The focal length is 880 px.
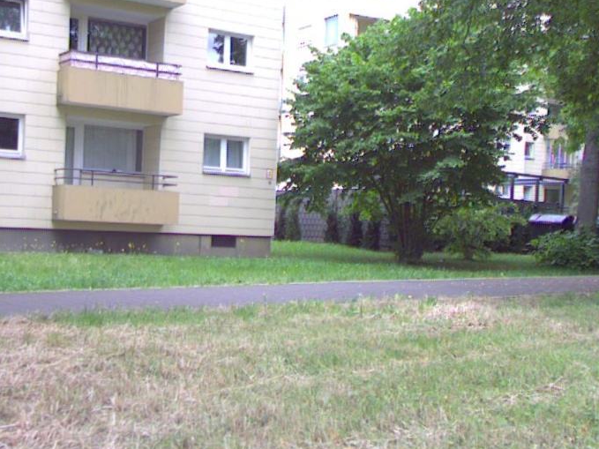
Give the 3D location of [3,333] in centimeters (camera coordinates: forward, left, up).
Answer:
(695, 244, -87)

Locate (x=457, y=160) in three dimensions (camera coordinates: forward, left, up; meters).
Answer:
(20.49, -3.43, 1.38)

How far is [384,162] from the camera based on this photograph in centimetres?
2447

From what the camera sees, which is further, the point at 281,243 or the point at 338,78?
the point at 281,243

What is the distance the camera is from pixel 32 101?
775 inches

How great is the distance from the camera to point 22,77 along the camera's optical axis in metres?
19.5

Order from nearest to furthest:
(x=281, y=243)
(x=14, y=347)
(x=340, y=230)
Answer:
(x=14, y=347), (x=281, y=243), (x=340, y=230)

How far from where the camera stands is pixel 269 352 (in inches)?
261

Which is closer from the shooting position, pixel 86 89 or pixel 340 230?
pixel 86 89

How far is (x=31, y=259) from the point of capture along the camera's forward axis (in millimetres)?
16907

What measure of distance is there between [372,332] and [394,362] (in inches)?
62.4

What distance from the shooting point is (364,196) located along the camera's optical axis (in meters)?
26.8

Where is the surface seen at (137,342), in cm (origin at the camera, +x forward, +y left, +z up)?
(662, 125, -88)

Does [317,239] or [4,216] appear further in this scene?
[317,239]

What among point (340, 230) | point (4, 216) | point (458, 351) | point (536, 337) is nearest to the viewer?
point (458, 351)

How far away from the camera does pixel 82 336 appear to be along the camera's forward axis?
278 inches

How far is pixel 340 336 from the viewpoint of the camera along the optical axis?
26.0ft

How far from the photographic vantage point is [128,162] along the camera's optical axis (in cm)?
2248

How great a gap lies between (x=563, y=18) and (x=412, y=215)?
1009 cm

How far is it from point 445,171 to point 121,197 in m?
7.48

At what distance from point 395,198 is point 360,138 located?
3.47m

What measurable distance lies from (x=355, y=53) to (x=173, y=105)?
4549mm

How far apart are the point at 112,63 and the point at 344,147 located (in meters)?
5.88
